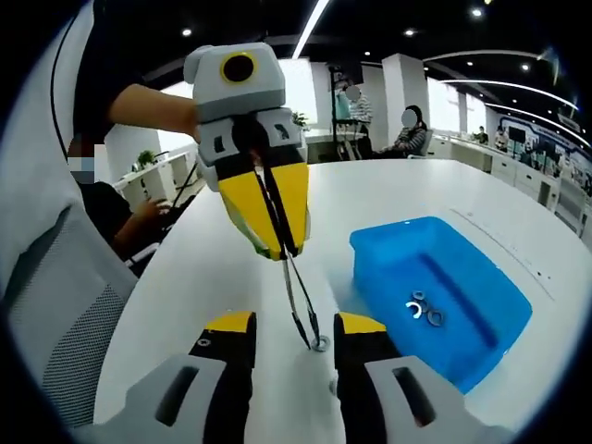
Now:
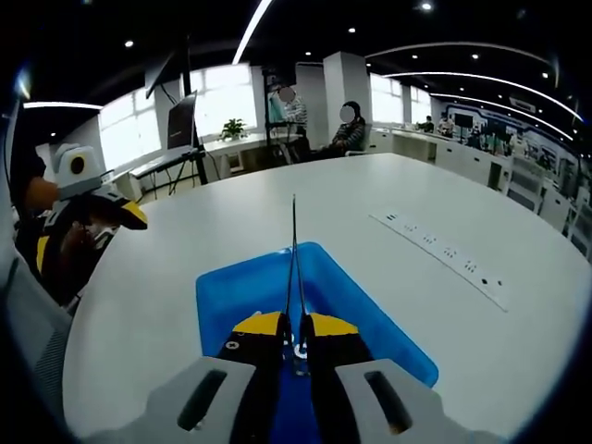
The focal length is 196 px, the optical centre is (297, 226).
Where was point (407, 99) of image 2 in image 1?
[463, 107]
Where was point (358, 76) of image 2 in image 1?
[416, 80]
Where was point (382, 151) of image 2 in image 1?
[442, 157]
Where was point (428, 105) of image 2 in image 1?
[483, 116]
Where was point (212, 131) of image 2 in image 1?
hidden
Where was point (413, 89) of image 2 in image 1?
[468, 97]
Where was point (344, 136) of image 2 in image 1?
[406, 139]
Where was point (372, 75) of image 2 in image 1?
[429, 80]
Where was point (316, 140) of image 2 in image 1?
[378, 141]
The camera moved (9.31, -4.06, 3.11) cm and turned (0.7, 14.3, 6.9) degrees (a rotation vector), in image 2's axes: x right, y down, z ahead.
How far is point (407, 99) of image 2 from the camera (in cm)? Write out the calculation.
In image 1: (463, 107)
Lens distortion: too large to triangulate
Depth by eye ≈ 439.3 cm
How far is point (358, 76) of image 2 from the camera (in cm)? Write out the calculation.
In image 1: (416, 80)
Lens distortion: too large to triangulate
Depth by eye ≈ 312.3 cm
